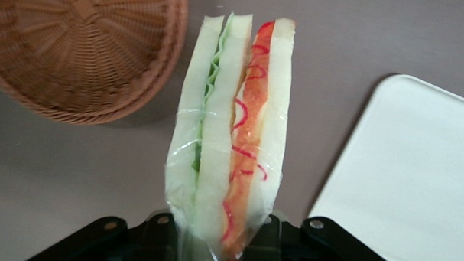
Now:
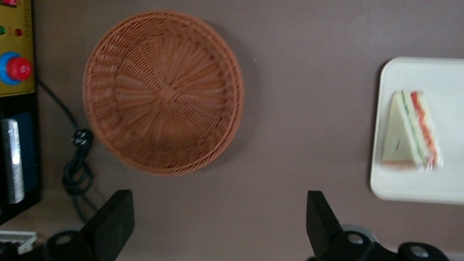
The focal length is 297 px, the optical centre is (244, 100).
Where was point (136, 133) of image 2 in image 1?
[31, 48]
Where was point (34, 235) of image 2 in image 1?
out of view
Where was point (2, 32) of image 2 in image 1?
out of view
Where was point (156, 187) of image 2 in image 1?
[43, 126]
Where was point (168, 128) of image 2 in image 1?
[75, 56]
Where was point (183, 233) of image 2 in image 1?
[62, 192]
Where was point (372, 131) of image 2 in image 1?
[336, 155]
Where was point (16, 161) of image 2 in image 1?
out of view
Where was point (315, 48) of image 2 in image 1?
[304, 21]
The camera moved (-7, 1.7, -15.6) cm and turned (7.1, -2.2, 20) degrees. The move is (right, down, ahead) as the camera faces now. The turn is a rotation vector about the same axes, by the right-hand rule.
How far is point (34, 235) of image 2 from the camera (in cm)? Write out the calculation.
In image 1: out of view, so can't triangulate
Estimated depth ≈ 63.3 cm
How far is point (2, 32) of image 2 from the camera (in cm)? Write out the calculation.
In image 1: out of view, so can't triangulate
Estimated depth ≈ 49.6 cm
